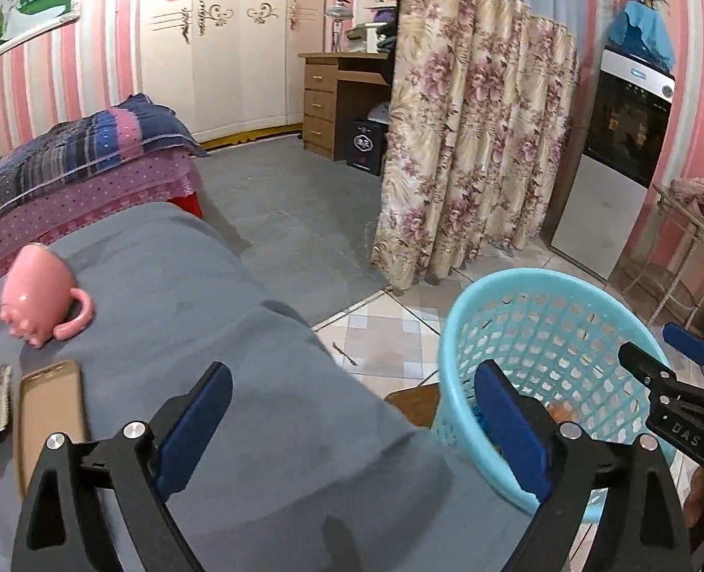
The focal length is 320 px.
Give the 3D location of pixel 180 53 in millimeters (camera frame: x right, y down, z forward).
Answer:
(-1239, -1672, 1586)

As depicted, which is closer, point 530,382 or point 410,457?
point 410,457

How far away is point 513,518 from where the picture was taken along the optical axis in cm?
12.8

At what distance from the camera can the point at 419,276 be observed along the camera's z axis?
1.08m

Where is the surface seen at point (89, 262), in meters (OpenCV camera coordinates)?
(-0.292, -0.024, 0.264)

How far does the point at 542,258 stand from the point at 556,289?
3.826 ft

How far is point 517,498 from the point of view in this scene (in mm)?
131

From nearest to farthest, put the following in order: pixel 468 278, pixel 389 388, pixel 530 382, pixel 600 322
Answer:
pixel 600 322
pixel 530 382
pixel 389 388
pixel 468 278

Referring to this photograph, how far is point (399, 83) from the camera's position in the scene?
632mm

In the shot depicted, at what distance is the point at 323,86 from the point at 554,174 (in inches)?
58.57

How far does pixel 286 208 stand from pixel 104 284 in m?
1.26

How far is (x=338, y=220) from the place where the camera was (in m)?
1.38

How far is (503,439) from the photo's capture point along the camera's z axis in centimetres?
8.2

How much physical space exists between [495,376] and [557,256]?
59.73 inches

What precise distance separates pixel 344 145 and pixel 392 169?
136.1 centimetres

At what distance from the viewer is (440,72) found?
1.805 ft

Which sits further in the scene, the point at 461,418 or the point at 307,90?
the point at 307,90

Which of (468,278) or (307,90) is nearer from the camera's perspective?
(468,278)

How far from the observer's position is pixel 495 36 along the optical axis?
566mm

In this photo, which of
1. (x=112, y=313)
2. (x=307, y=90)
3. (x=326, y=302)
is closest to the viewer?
(x=112, y=313)

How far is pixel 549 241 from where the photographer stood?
4.381 ft

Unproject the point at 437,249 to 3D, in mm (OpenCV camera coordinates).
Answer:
(265, -111, 956)

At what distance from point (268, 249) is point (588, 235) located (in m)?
1.39
